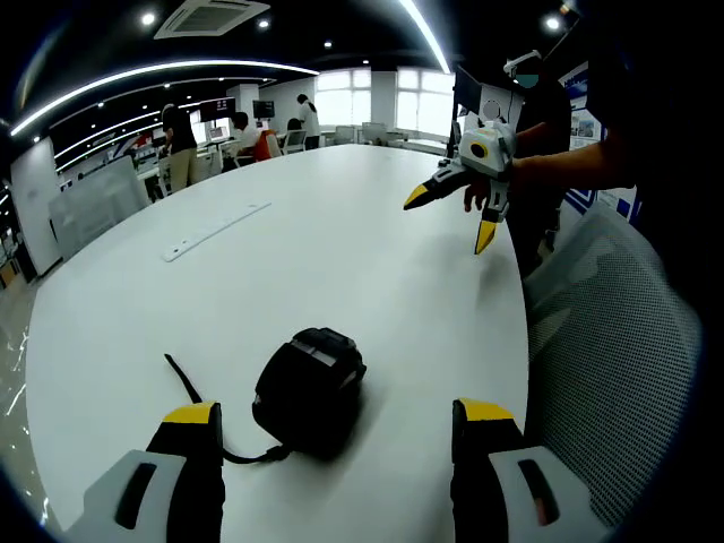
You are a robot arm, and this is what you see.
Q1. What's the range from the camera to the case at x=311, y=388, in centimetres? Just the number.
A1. 12.5

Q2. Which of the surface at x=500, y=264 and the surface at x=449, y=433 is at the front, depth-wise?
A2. surface at x=449, y=433

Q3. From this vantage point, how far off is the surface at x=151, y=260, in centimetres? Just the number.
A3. 36.7

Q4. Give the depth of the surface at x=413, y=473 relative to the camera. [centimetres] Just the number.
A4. 14.2

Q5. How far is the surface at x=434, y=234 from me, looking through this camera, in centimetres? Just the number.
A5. 43.9

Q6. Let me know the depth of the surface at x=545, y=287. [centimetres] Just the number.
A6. 29.4

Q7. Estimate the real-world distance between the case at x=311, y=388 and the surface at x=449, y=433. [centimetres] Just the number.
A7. 13.5

